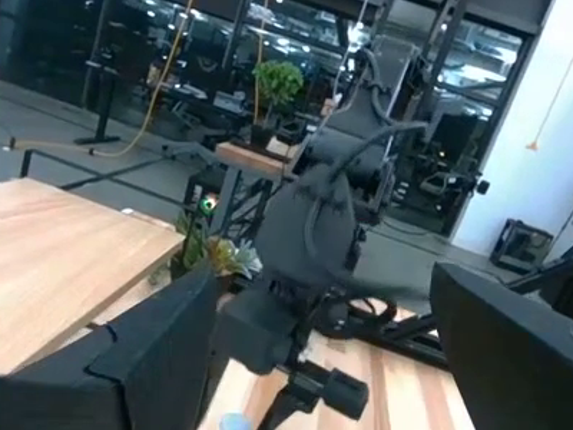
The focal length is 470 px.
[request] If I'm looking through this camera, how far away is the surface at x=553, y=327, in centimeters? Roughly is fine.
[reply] 7 centimeters
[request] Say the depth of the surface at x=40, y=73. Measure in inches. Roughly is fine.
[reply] 164 inches
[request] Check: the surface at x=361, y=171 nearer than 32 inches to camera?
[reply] Yes
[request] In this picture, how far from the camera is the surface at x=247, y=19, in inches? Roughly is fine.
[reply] 155 inches
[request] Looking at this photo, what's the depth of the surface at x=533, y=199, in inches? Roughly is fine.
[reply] 173 inches
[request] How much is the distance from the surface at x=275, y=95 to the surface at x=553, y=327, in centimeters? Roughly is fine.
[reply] 231 centimeters
